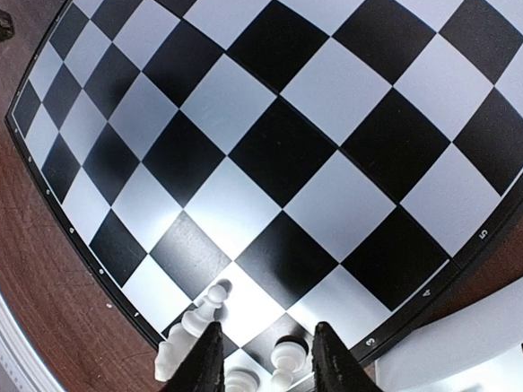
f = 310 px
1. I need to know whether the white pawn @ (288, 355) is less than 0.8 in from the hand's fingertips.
No.
